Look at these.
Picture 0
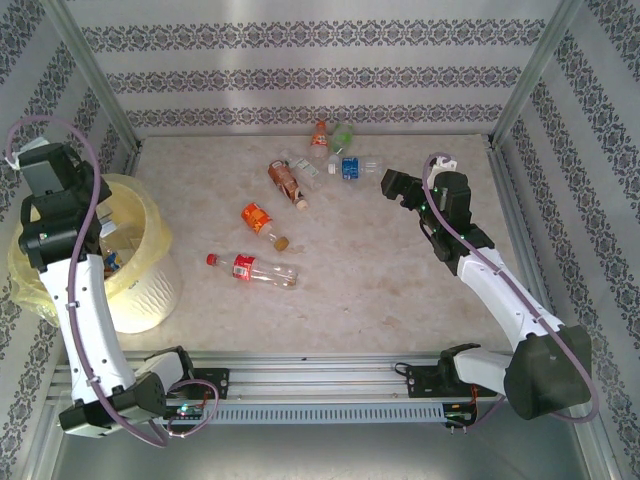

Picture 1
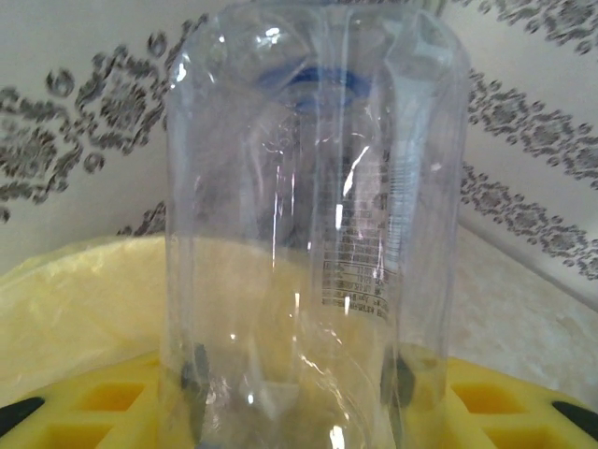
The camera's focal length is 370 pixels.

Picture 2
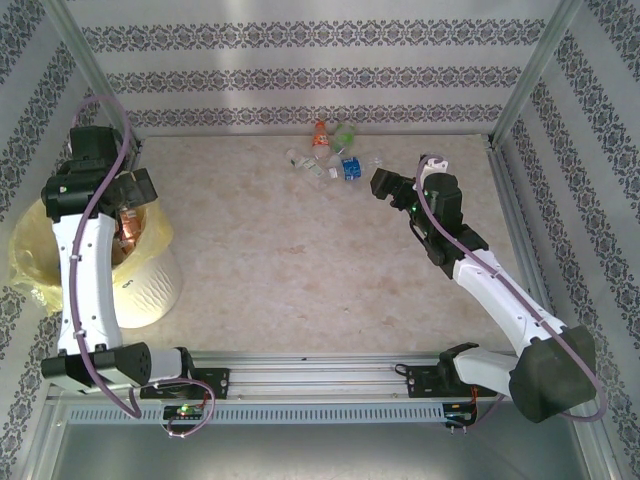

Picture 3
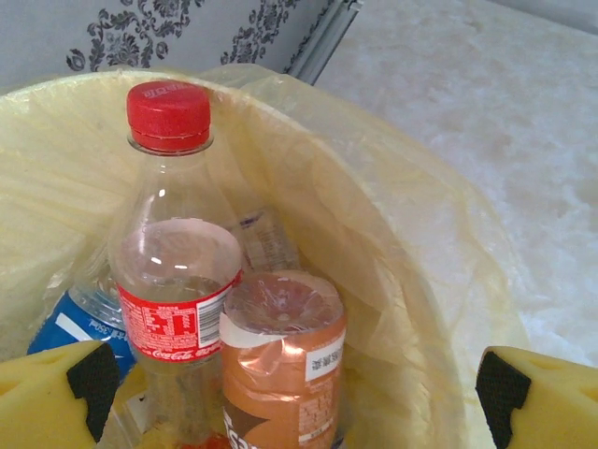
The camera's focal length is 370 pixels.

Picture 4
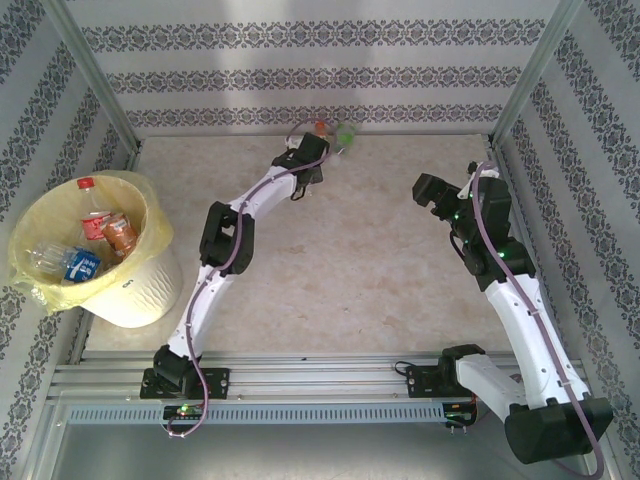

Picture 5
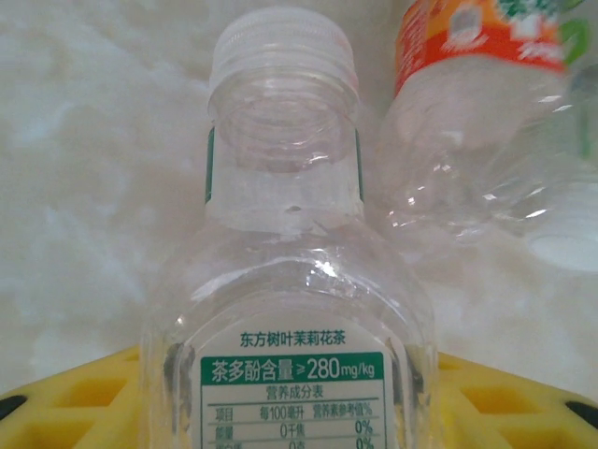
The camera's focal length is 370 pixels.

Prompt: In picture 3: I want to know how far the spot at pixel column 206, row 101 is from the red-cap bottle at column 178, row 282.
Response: roughly 3.0 inches

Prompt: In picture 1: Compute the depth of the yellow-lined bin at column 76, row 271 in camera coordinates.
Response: roughly 8.2 inches

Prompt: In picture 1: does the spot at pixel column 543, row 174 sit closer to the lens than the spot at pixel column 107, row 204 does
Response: no

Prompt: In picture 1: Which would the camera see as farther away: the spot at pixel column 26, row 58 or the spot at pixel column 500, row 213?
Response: the spot at pixel column 500, row 213

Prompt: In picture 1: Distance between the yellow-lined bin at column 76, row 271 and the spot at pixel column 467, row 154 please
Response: roughly 21.9 inches

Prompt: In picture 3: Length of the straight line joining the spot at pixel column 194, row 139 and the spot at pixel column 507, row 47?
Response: roughly 19.3 inches

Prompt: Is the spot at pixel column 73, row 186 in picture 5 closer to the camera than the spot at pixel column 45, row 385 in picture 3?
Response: no

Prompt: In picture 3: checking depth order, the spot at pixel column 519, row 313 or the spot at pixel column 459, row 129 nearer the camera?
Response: the spot at pixel column 519, row 313

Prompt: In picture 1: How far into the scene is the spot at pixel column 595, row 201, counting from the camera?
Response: roughly 19.5 inches

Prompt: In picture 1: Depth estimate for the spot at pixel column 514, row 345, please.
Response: roughly 20.6 inches

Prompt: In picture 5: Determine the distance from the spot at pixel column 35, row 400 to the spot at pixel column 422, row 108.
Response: roughly 4.8 inches

